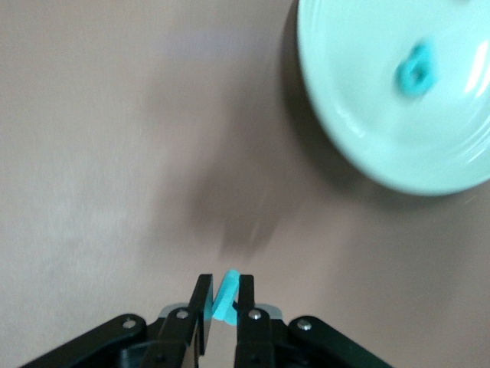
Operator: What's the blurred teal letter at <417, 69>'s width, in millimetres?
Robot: around 23 mm
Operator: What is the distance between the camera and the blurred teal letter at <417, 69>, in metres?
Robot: around 0.197 m
